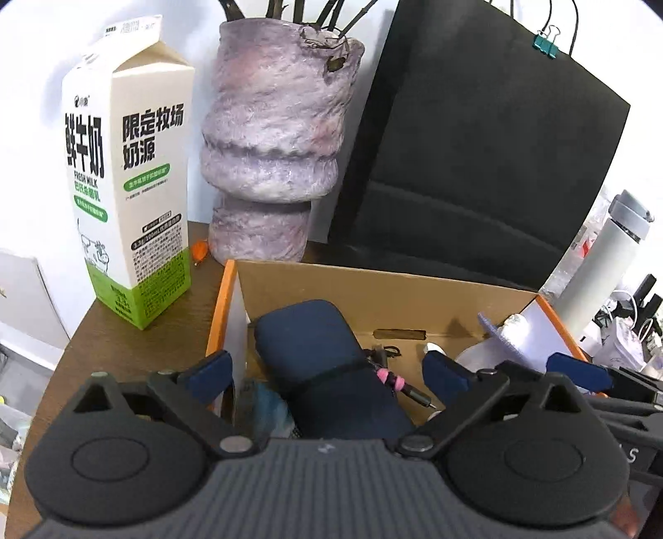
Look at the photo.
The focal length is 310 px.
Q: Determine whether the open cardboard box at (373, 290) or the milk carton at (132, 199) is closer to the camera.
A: the milk carton
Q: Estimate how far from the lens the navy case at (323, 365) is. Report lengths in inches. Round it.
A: 8in
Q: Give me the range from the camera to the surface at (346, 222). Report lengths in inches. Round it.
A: 11in
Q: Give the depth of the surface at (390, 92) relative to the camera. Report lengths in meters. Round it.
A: 0.21m
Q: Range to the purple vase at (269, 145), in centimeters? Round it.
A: 21cm
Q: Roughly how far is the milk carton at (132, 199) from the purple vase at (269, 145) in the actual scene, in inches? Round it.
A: 4in
